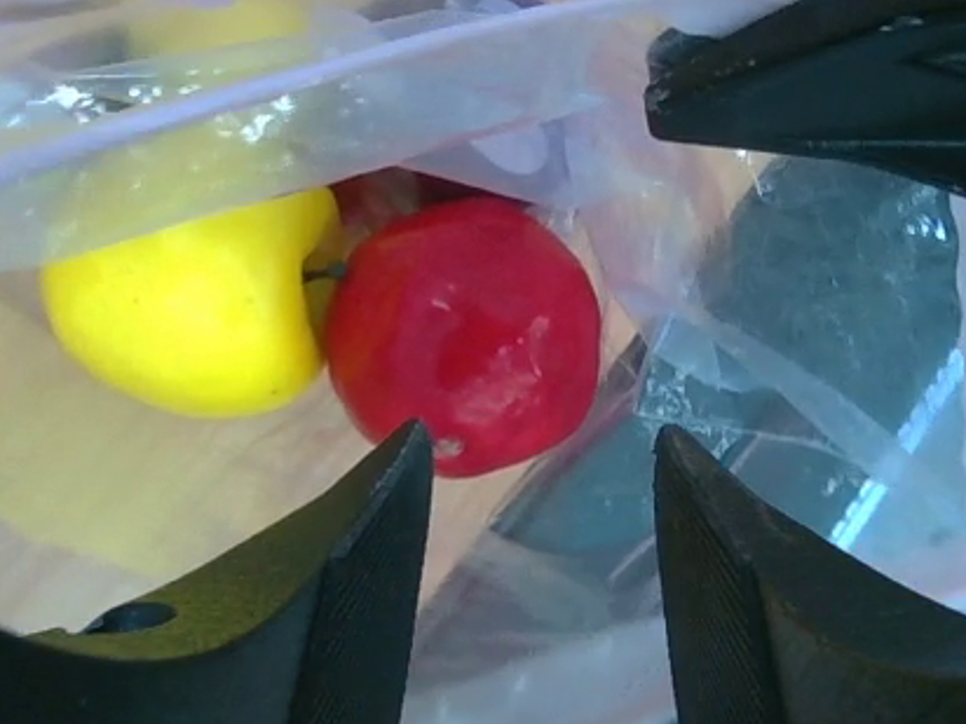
**Question:** If the image is rotated 180 degrees, which side of the red apple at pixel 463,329 does the yellow fruit at pixel 186,317 end up on: left or right?
(1) right
(2) left
**Answer:** 1

**Question:** In the image, which direction should the red apple be nudged to increase its distance from the yellow fruit at pixel 186,317, right or left?
(1) right
(2) left
**Answer:** 1

